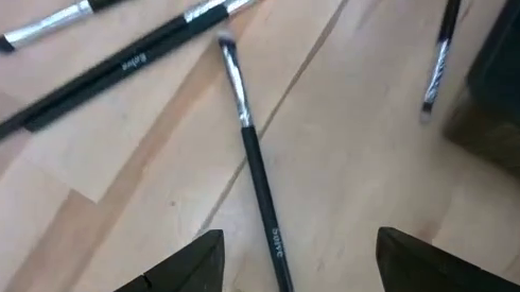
What's the left-right separation from the fingertips to the thin black paintbrush at 228,47 (mm)? Return JSON. Use signs: + is right.
Answer: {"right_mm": -33}
In the image seen by the wrist camera, must the arm shift upward or downward to aim at the thin black paintbrush at 228,47? Return JSON.
Answer: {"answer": "up"}
How far must you still advance to be level with the thin black paintbrush at 228,47 (mm)? Return JSON.
Answer: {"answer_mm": 79}
